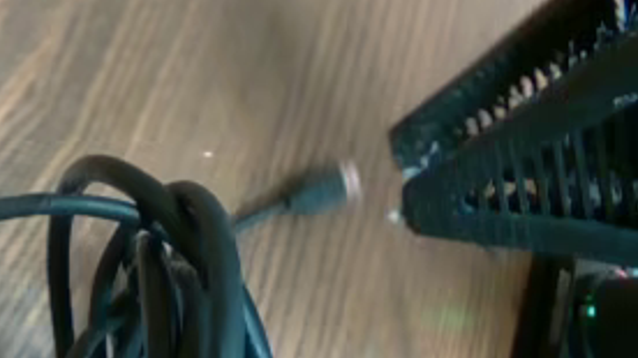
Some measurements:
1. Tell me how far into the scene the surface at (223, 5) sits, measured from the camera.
The estimated depth of the surface at (223, 5) from the camera is 30.3 centimetres.
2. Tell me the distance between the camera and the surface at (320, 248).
In this image, the depth of the surface at (320, 248) is roughly 31.9 centimetres.
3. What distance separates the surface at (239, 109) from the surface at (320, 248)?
The segment joining the surface at (239, 109) and the surface at (320, 248) has a length of 6.8 centimetres.
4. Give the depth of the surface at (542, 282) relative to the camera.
Looking through the camera, the surface at (542, 282) is about 44.6 centimetres away.
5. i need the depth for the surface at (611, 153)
Seen from the camera, the surface at (611, 153) lies at a depth of 19.5 centimetres.
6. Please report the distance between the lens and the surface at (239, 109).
The distance from the camera to the surface at (239, 109) is 29.8 centimetres.
